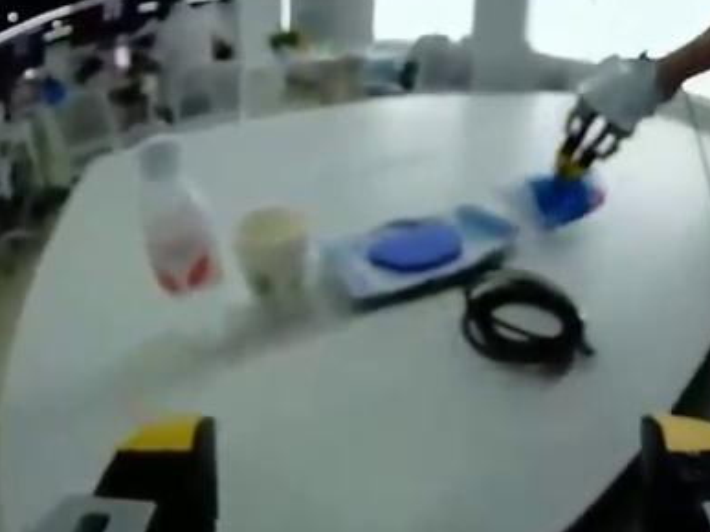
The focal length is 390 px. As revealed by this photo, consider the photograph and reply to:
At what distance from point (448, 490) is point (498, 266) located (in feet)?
0.855

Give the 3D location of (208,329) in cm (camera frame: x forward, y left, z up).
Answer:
(34.4, 13.9, -5.8)

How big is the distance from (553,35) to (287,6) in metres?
4.420

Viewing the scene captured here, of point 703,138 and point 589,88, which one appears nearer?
point 589,88

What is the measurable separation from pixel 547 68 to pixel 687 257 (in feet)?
8.775

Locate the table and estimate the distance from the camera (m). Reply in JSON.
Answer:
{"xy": [371, 435], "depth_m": 0.246}

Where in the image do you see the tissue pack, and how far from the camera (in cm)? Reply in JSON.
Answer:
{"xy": [560, 199], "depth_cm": 43.0}

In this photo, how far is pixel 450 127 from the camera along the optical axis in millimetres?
911

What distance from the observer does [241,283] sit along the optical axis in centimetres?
40.2

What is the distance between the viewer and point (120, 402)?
0.884 ft

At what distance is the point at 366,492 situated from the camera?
0.693 feet

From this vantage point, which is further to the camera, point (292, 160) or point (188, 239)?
point (292, 160)

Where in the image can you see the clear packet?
(417, 248)

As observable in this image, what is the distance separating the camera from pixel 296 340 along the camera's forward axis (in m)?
0.329

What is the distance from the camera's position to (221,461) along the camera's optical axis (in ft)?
0.762

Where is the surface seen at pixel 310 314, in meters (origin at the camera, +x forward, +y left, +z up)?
(0.356, 0.041, -0.044)

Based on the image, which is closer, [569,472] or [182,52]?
[569,472]

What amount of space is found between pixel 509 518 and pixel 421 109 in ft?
3.612

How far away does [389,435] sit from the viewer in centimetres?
24.6

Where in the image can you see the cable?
(523, 321)

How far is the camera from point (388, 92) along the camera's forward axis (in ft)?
8.973
